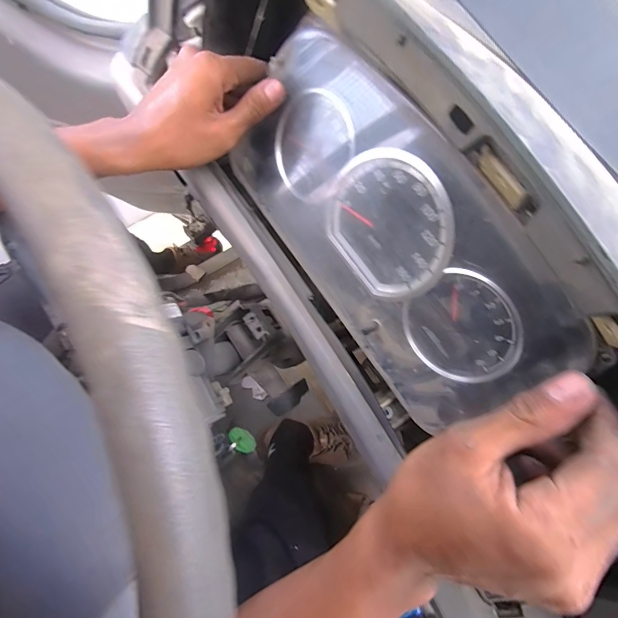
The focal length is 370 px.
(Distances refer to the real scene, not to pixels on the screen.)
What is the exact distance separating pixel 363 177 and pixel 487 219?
0.369 feet

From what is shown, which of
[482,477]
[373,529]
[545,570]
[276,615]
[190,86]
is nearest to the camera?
[545,570]

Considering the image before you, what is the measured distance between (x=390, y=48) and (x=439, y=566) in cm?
29.5

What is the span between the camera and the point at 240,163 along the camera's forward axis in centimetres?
37.4

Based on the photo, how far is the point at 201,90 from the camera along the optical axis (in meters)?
0.292

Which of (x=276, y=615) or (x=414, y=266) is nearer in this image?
(x=276, y=615)

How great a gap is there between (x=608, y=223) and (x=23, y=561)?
14.08 inches

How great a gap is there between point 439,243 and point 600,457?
176 millimetres

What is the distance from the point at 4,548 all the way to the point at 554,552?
0.909 ft

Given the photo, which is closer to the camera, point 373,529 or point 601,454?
point 601,454

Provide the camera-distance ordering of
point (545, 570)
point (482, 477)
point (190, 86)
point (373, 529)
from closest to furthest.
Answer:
point (545, 570)
point (482, 477)
point (373, 529)
point (190, 86)

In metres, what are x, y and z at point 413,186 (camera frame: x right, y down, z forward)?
(0.084, -0.099, 0.296)

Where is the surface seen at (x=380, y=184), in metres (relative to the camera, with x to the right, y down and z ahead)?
(0.061, -0.106, 0.313)

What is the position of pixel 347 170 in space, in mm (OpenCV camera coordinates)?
(34, -121, 321)

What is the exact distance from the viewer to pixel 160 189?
0.812 meters

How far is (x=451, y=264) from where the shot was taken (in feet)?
0.939

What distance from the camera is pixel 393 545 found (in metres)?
0.212

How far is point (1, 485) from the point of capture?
0.718ft

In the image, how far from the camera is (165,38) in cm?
35.7

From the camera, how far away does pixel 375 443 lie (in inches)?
11.91

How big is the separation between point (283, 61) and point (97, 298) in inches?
12.04

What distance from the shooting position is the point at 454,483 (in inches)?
7.43
